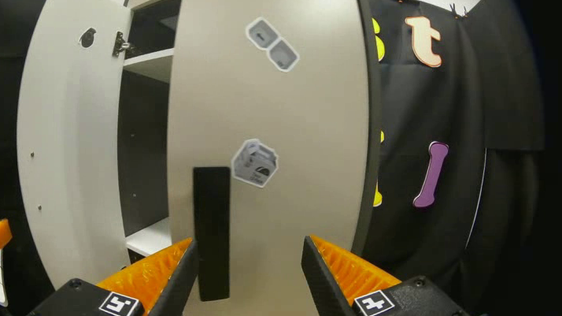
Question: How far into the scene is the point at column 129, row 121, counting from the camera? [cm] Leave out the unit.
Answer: 45.4

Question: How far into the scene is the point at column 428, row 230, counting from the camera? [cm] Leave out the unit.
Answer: 84.3

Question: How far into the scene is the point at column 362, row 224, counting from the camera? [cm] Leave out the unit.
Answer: 33.2

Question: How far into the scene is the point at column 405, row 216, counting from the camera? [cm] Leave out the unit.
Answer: 85.0

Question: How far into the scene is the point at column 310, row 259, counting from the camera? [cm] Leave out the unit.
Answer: 13.5

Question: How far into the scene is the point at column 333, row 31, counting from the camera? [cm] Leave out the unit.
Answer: 27.8

